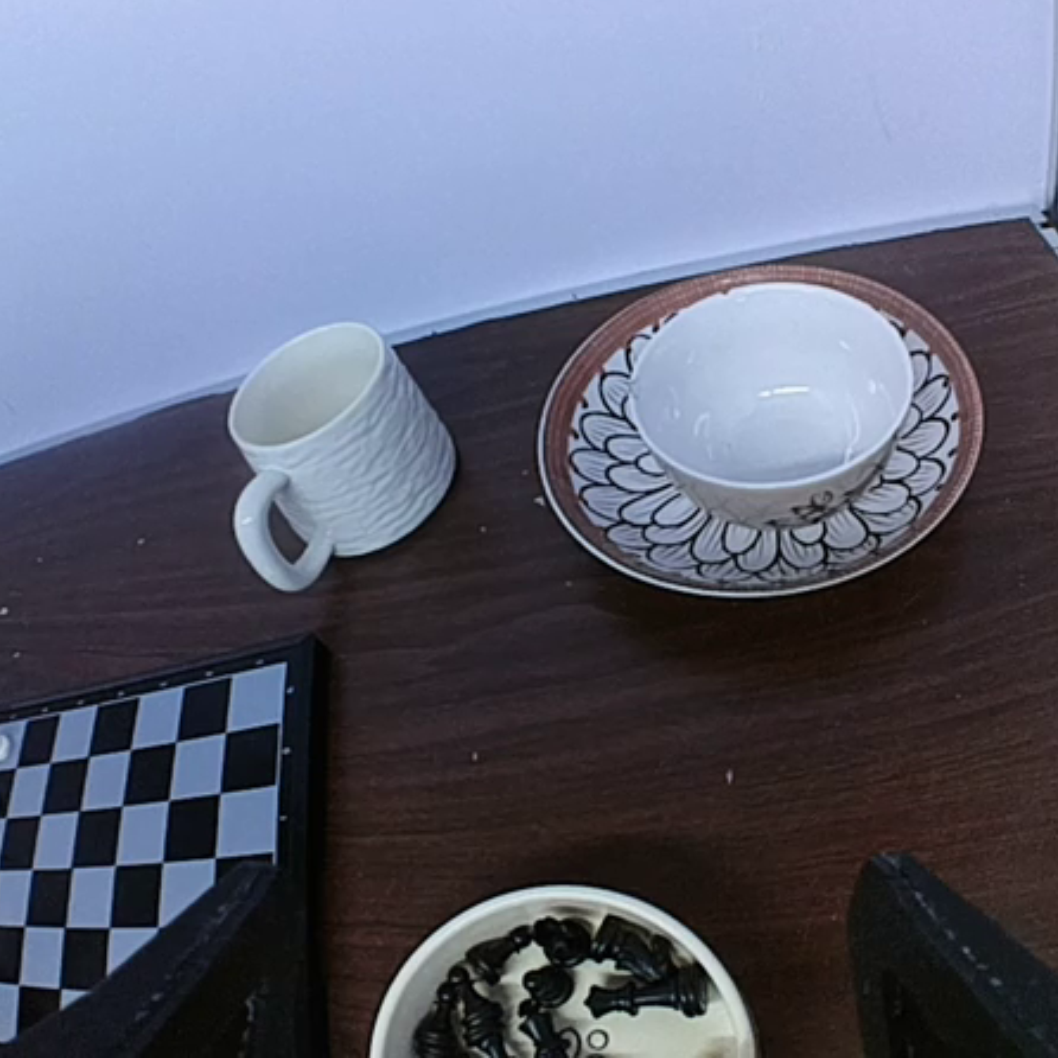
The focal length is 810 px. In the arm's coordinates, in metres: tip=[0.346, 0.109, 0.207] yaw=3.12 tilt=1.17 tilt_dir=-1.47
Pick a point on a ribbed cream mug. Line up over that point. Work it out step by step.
Ribbed cream mug: pixel (338, 430)
Where the gripper would land: (727, 1005)
Gap right in the picture ~ -0.143 m
Gap up in the picture ~ 0.243 m
Picture right, in the arm's axes = (cos(yaw), sin(yaw)) = (cos(3.12), sin(3.12)) = (-1.000, 0.022)
Picture up, in the arm's axes = (-sin(yaw), cos(yaw)) = (-0.022, -1.000)
Move = gap right * picture right + gap up * picture up = -0.143 * (-1.000, 0.022) + 0.243 * (-0.022, -1.000) = (0.138, -0.246) m
New position = tip + move = (0.346, 0.109) + (0.138, -0.246) = (0.484, -0.137) m
Length of the move = sqrt(0.138**2 + (-0.246)**2) = 0.282 m
Lined up before the move (within 0.02 m)? 0.282 >= 0.02, so no
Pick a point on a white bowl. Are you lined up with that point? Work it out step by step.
White bowl: pixel (774, 387)
Where the gripper would land: (727, 1005)
Gap right in the picture ~ 0.054 m
Gap up in the picture ~ 0.252 m
Picture right, in the arm's axes = (cos(yaw), sin(yaw)) = (cos(3.12), sin(3.12)) = (-1.000, 0.022)
Picture up, in the arm's axes = (-sin(yaw), cos(yaw)) = (-0.022, -1.000)
Move = gap right * picture right + gap up * picture up = 0.054 * (-1.000, 0.022) + 0.252 * (-0.022, -1.000) = (-0.060, -0.251) m
New position = tip + move = (0.346, 0.109) + (-0.060, -0.251) = (0.286, -0.142) m
Length of the move = sqrt((-0.060)**2 + (-0.251)**2) = 0.258 m
Lined up (within 0.02 m)? 0.258 >= 0.02, so no
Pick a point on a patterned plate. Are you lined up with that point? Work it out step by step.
Patterned plate: pixel (610, 494)
Where the gripper would land: (727, 1005)
Gap right in the picture ~ -0.032 m
Gap up in the picture ~ 0.229 m
Picture right, in the arm's axes = (cos(yaw), sin(yaw)) = (cos(3.12), sin(3.12)) = (-1.000, 0.022)
Picture up, in the arm's axes = (-sin(yaw), cos(yaw)) = (-0.022, -1.000)
Move = gap right * picture right + gap up * picture up = -0.032 * (-1.000, 0.022) + 0.229 * (-0.022, -1.000) = (0.027, -0.230) m
New position = tip + move = (0.346, 0.109) + (0.027, -0.230) = (0.373, -0.121) m
Length of the move = sqrt(0.027**2 + (-0.230)**2) = 0.232 m
Lined up (within 0.02 m)? 0.232 >= 0.02, so no
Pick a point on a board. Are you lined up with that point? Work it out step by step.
Board: pixel (136, 786)
Where the gripper would land: (727, 1005)
Gap right in the picture ~ -0.275 m
Gap up in the picture ~ 0.100 m
Picture right, in the arm's axes = (cos(yaw), sin(yaw)) = (cos(3.12), sin(3.12)) = (-1.000, 0.022)
Picture up, in the arm's axes = (-sin(yaw), cos(yaw)) = (-0.022, -1.000)
Move = gap right * picture right + gap up * picture up = -0.275 * (-1.000, 0.022) + 0.100 * (-0.022, -1.000) = (0.273, -0.106) m
New position = tip + move = (0.346, 0.109) + (0.273, -0.106) = (0.619, 0.003) m
Length of the move = sqrt(0.273**2 + (-0.106)**2) = 0.293 m
Lined up (within 0.02 m)? 0.293 >= 0.02, so no
